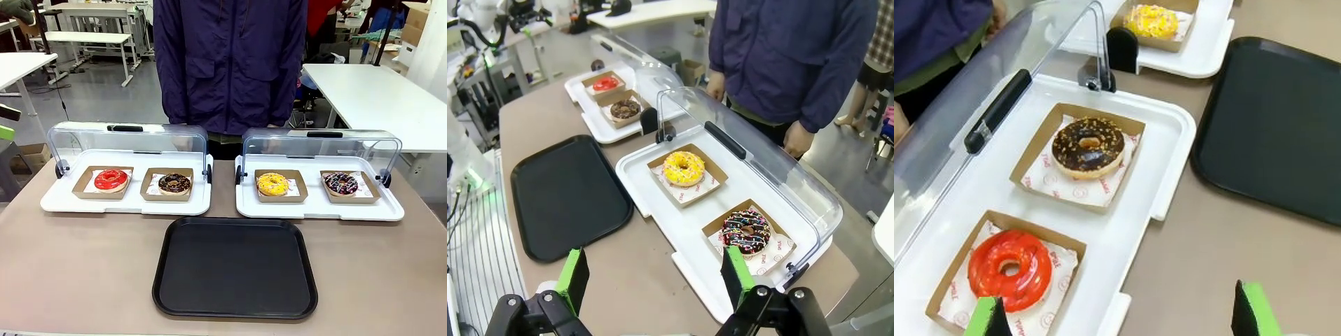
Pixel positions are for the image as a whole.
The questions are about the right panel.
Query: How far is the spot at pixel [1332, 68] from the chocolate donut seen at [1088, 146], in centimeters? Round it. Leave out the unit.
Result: 47
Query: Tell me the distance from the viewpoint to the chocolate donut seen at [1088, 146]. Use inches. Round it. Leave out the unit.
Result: 21
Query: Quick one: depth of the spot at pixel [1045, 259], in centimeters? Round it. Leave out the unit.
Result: 43
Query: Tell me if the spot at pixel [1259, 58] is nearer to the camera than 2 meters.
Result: Yep.
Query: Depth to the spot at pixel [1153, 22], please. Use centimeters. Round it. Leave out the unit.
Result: 69
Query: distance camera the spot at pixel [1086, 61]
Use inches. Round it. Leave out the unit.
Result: 27
